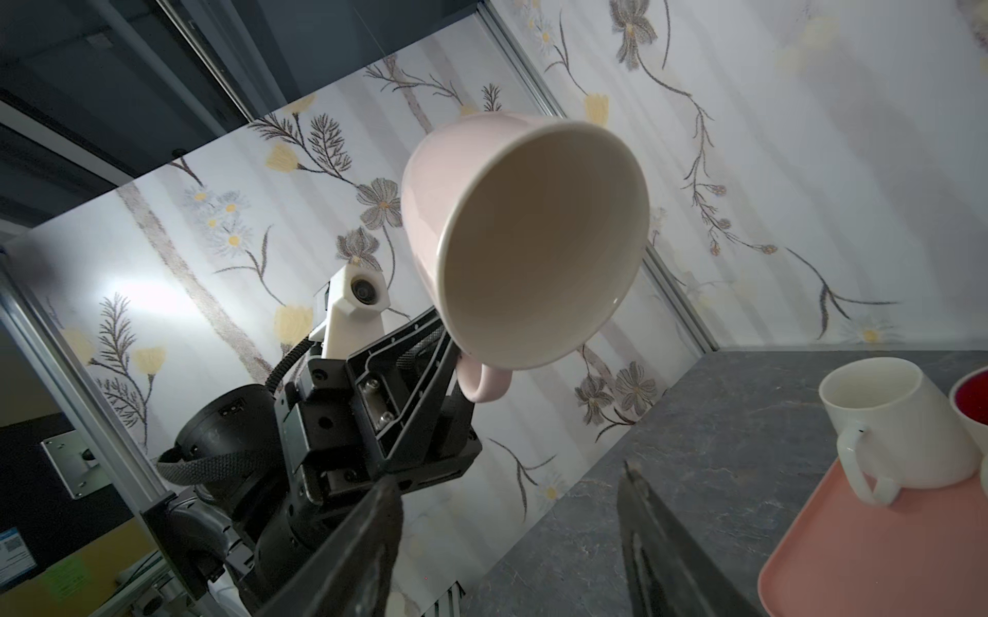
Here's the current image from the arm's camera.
How far ahead of the fingertips is the mug near (903,442), measured along the gripper's pointing direction? I need it in cm.
Approximately 16.0 cm

gap between jaw tips and the handle near (485,382)? I need it in cm.
Approximately 5.4 cm

What's the distance from the claw tips to the tray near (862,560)? I need it in cm.
Approximately 42.1 cm

how far sideways is the mug near (903,442) from the tool tip
I need it in cm.
Right: 36.2 cm

